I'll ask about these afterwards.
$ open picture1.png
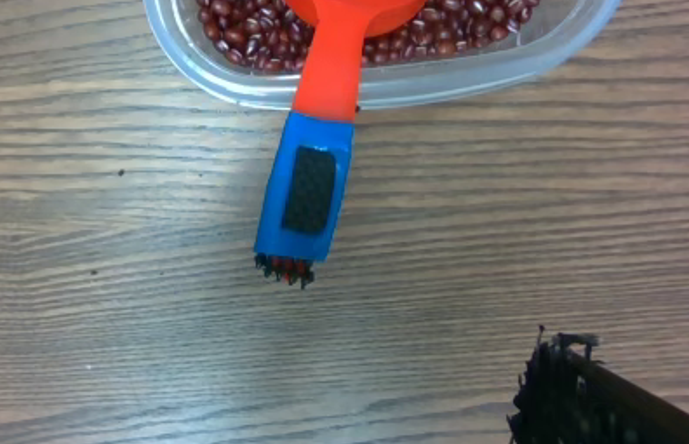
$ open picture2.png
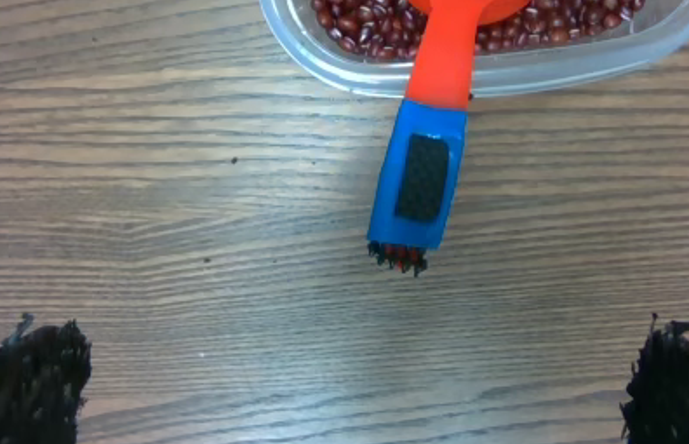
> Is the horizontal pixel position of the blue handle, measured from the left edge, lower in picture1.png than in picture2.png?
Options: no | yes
yes
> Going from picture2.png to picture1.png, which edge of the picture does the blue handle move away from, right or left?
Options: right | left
right
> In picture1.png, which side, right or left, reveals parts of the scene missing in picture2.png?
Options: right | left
right
